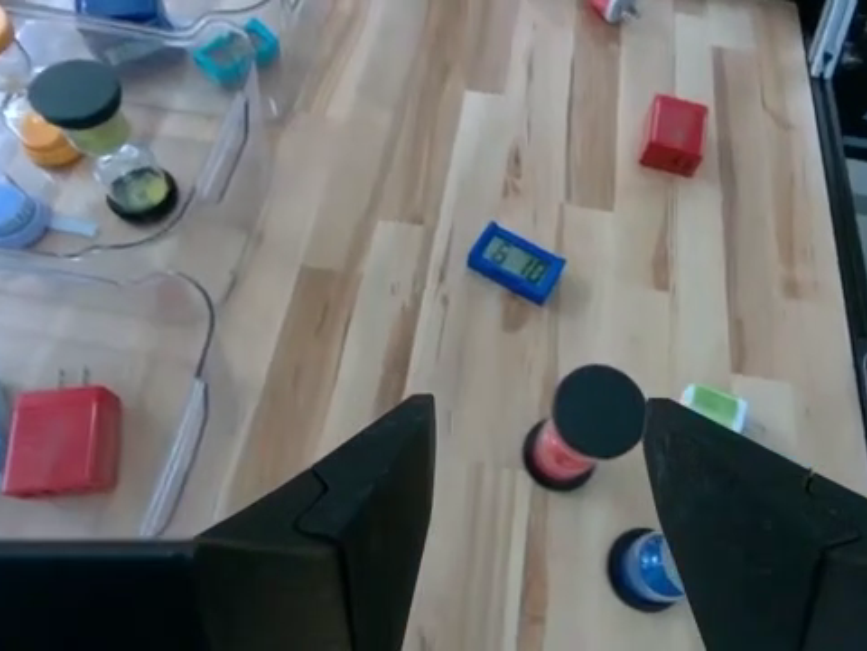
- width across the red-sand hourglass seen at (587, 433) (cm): 4
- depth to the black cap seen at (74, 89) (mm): 322
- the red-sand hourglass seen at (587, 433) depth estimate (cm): 28
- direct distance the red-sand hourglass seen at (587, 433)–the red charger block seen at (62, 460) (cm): 28
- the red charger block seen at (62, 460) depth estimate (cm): 31
